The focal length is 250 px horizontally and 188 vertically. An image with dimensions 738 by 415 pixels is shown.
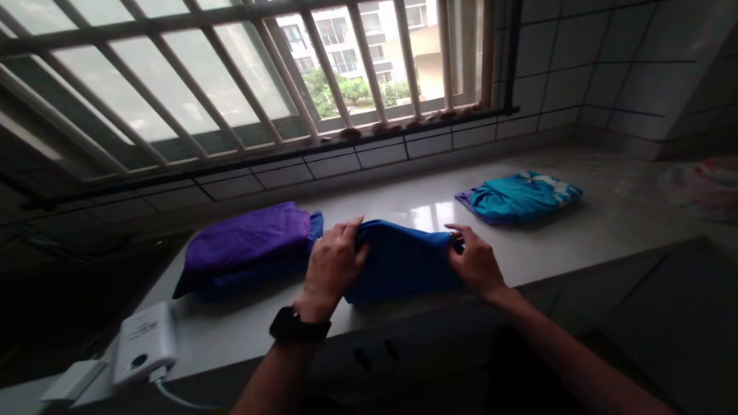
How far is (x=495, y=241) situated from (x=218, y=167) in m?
0.74

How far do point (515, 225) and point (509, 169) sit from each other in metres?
0.28

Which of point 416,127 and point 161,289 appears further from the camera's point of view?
point 416,127

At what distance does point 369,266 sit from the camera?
1.302 feet

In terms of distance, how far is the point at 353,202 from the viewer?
0.77m

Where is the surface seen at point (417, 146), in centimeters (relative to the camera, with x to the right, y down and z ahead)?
(14.9, -24.9, 74.8)

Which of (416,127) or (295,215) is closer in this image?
(295,215)

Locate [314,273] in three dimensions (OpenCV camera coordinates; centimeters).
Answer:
(-6.8, 11.0, 34.2)

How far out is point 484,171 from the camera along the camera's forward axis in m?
0.70

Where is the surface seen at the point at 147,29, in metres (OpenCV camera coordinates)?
(-0.415, -0.446, 0.489)

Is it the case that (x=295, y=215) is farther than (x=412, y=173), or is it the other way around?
(x=412, y=173)

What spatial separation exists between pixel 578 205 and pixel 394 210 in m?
0.46

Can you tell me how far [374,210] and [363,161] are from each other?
20.0 cm

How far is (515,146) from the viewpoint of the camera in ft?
2.49

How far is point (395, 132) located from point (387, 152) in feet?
0.27

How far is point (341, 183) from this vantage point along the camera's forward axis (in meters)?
0.77

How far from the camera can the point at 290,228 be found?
1.738 feet

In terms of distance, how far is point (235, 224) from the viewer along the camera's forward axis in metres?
0.56

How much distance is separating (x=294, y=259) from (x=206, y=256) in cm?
15.4

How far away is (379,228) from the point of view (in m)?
0.39

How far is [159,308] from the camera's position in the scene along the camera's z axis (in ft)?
1.70
